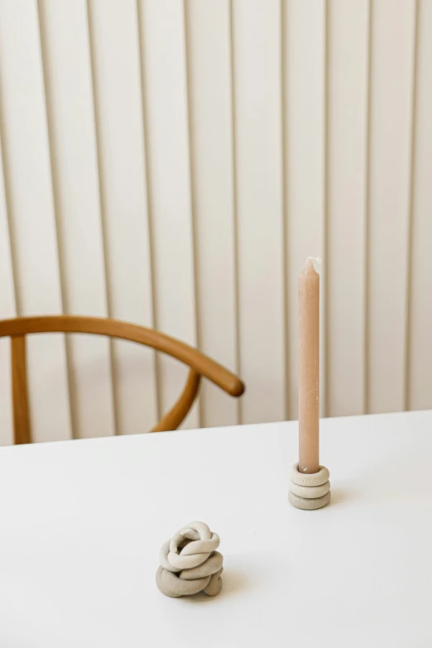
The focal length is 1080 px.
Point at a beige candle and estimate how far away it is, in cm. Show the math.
Pixel: (309, 369)
Opposite edges: (309, 258), (309, 472)
Span in the image = 472 − 258 = 214 px
Real span ≈ 22.1 cm
Distance = focal length × real span ÷ span in the image = 1080 × 22.1 ÷ 214 = 111.5 cm
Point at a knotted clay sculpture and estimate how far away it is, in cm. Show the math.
Pixel: (190, 563)
Opposite edges: (176, 596), (206, 525)
Span in the image = √((206 − 176)² + (596 − 525)²) = 77 px
Real span ≈ 7.3 cm
Distance = focal length × real span ÷ span in the image = 1080 × 7.3 ÷ 77 = 102.4 cm
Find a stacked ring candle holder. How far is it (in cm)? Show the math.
Pixel: (309, 488)
Opposite edges: (290, 502), (329, 474)
Span in the image = √((329 − 290)² + (502 − 474)²) = 48 px
Real span ≈ 5.2 cm
Distance = focal length × real span ÷ span in the image = 1080 × 5.2 ÷ 48 = 117.0 cm
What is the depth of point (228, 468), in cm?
127.6
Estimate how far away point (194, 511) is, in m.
1.17
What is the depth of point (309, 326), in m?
1.10
